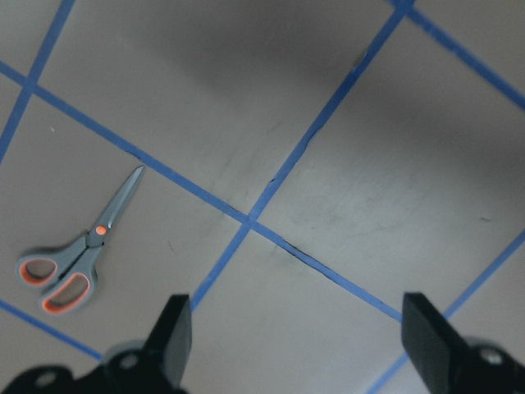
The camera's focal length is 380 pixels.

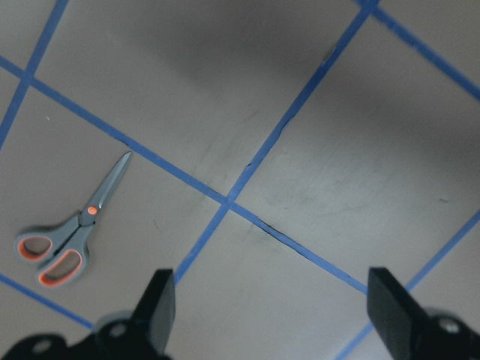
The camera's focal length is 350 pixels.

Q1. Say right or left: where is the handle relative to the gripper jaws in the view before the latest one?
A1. left

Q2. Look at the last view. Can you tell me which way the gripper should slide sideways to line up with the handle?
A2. left

